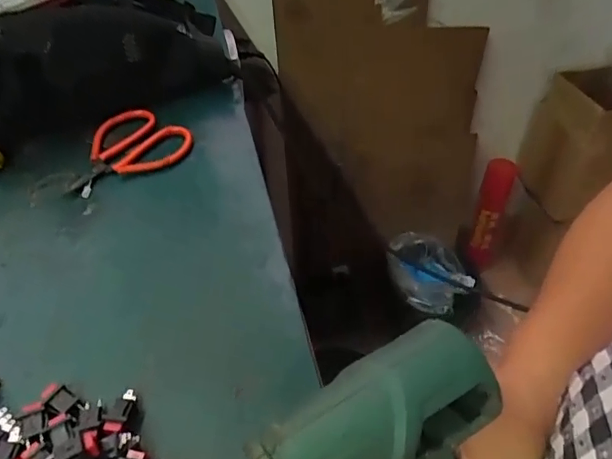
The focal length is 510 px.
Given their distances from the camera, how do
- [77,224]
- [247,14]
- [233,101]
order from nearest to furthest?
[77,224] < [233,101] < [247,14]

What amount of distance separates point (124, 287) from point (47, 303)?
1.96 inches

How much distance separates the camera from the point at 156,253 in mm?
382

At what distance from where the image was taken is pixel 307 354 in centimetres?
31.5

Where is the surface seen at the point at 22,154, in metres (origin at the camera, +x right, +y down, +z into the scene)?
(-0.251, -0.066, 0.467)

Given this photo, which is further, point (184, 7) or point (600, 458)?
point (184, 7)

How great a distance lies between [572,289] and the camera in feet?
0.974

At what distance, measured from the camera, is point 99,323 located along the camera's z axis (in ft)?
1.132

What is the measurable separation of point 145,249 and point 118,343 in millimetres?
79

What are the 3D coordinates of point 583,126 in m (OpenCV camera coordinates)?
(0.466, -0.174, 0.821)

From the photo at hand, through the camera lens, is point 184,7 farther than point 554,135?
No

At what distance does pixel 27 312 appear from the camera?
351mm

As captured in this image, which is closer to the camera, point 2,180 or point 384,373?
point 384,373

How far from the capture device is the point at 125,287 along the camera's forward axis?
36.3cm

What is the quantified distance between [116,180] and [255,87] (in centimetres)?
41.0

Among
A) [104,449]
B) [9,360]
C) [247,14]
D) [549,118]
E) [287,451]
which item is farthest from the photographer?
[549,118]

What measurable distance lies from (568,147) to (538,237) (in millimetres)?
296

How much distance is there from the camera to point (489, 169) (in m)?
0.987

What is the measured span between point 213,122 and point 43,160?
15.1 centimetres

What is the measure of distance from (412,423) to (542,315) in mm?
164

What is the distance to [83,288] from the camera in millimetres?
364

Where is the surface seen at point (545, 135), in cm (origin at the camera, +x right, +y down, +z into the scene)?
(42.5, -16.7, 87.1)

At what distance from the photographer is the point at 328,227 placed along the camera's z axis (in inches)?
40.33
